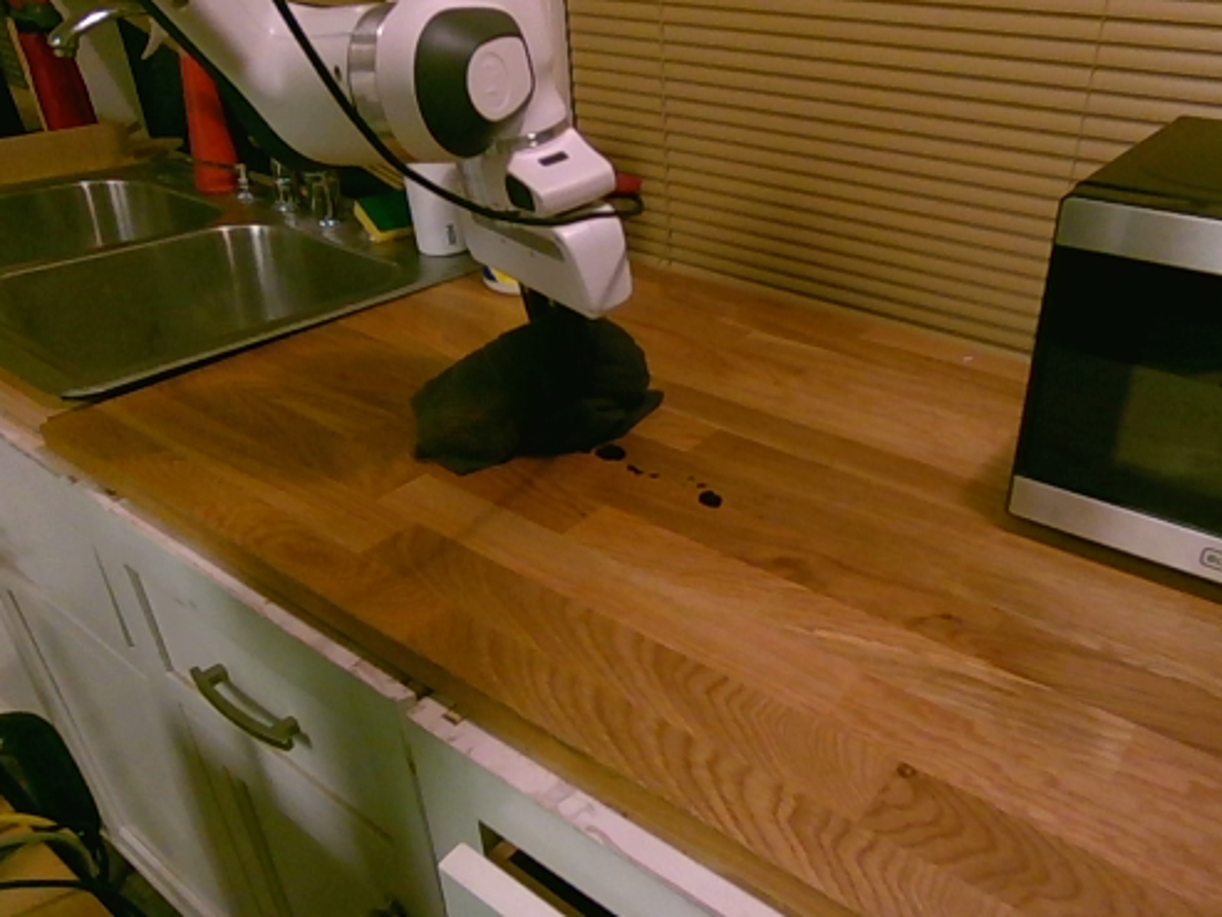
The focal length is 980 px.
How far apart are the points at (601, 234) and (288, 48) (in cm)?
21.7
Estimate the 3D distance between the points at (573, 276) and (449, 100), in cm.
15.4
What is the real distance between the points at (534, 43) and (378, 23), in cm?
11.4
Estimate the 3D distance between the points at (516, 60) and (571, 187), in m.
0.09
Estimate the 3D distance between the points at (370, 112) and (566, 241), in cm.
14.5
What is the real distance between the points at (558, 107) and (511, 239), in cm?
11.0
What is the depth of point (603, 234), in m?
0.68
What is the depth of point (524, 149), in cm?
67.3
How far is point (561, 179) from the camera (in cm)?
66.0
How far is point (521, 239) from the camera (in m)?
0.74
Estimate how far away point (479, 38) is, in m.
0.57
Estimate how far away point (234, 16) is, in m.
0.56
